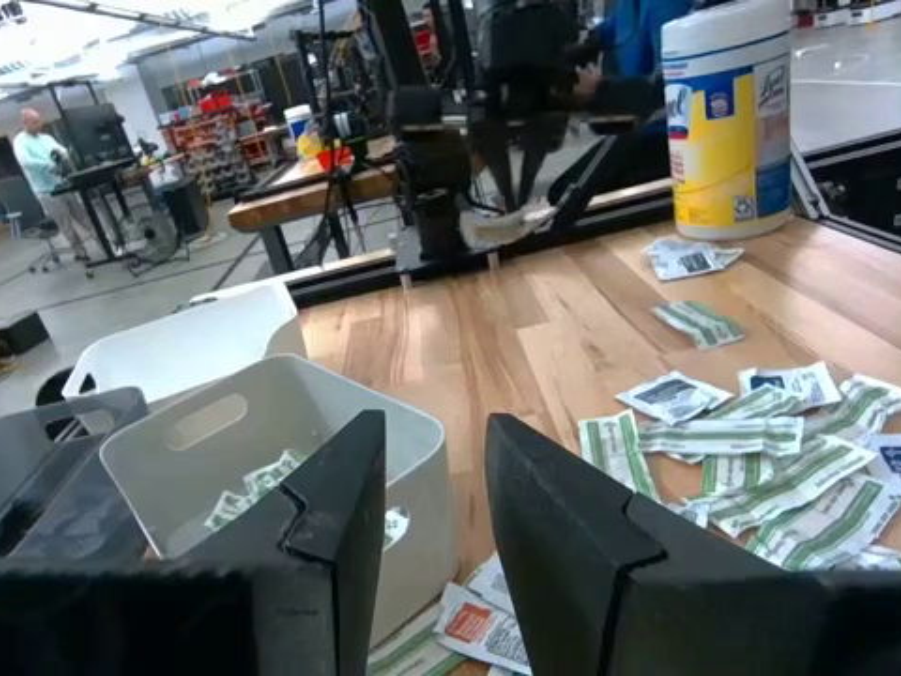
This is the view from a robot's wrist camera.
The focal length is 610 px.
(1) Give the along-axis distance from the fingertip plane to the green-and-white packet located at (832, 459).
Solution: 0.163m
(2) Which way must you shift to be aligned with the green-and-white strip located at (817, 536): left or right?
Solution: right
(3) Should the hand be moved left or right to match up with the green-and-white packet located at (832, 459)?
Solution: right
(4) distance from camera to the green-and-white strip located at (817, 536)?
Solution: 0.260m
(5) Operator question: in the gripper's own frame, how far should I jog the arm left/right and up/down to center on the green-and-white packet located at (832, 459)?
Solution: right by 0.207m / down by 0.098m
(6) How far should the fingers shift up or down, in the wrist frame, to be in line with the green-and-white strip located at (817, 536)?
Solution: down by 0.111m
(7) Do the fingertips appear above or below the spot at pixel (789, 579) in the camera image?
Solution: above
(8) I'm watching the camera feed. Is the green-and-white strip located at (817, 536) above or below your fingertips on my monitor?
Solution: below
